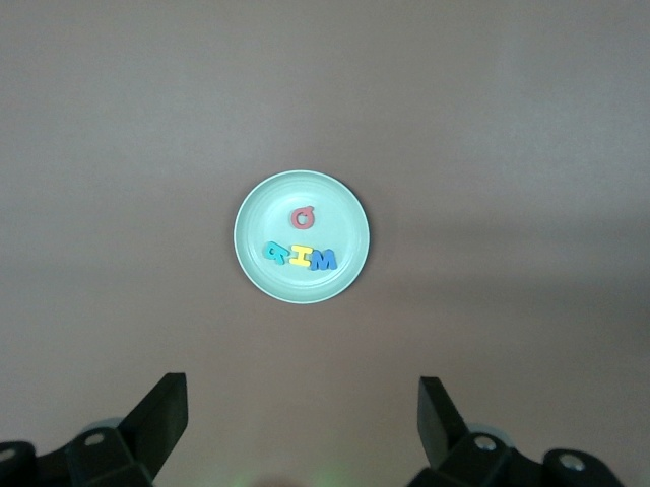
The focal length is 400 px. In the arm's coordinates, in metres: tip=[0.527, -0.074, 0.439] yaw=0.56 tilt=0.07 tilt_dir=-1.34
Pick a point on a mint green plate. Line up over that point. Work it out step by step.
Mint green plate: pixel (339, 230)
Going straight down, the gripper lands at: (328, 244)
Offset right in the image ≈ 0.019 m
Offset up in the image ≈ 0.020 m
Image right, in the arm's axes = (cos(yaw), sin(yaw)) = (cos(0.56), sin(0.56)) = (0.847, 0.531)
Image up, in the arm's axes = (-sin(yaw), cos(yaw)) = (-0.531, 0.847)
Move = offset right × image right + offset up × image up = 0.019 × (0.847, 0.531) + 0.020 × (-0.531, 0.847) = (0.005, 0.027) m
Target = tip + move = (0.527, -0.074) + (0.005, 0.027) = (0.532, -0.047) m
Length of the move = √(0.005² + 0.027²) = 0.027 m
Lined up to begin with (within 0.02 m)? 0.027 ≥ 0.02, so no
